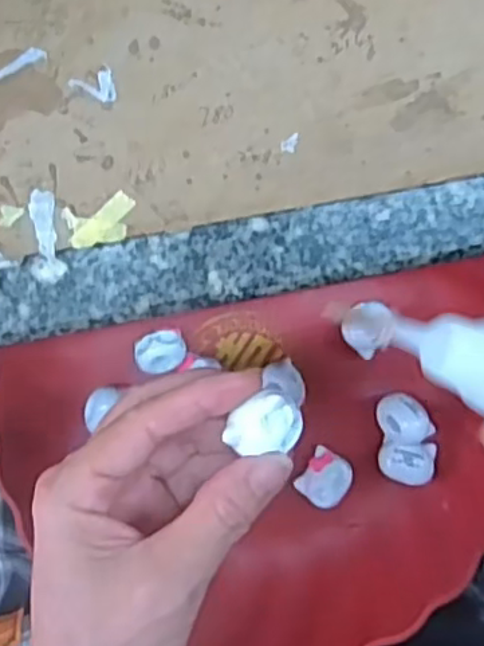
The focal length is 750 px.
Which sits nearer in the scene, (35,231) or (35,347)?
(35,231)

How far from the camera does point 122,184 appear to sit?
0.273 meters

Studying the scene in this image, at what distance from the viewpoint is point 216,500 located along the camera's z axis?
0.259 meters

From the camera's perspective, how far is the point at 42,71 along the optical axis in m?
0.264

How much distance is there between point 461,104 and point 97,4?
0.141m

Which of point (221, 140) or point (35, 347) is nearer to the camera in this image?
point (221, 140)

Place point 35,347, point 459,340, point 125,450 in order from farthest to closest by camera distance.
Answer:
1. point 35,347
2. point 125,450
3. point 459,340

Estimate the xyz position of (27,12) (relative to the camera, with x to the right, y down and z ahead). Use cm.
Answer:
(-8.1, -11.7, 26.2)

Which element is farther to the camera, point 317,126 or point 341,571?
point 341,571

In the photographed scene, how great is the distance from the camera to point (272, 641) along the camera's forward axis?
15.06 inches

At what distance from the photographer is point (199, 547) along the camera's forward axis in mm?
253

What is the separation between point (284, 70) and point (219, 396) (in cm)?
12.2

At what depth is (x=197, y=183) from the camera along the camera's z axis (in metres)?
0.275

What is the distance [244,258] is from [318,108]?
0.207ft

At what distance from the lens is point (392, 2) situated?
0.898 ft

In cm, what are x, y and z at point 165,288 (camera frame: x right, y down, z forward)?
(-3.0, -1.4, 29.0)

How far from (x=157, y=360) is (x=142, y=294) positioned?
0.100 meters

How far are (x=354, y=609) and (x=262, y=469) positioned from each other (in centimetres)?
15.8

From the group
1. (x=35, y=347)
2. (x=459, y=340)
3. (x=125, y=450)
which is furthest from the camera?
(x=35, y=347)

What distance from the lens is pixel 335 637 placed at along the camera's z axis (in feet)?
1.249

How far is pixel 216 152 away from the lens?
27.5cm

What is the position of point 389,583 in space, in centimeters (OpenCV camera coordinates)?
(6.8, 12.1, 39.3)

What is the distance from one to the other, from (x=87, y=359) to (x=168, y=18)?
0.189 metres
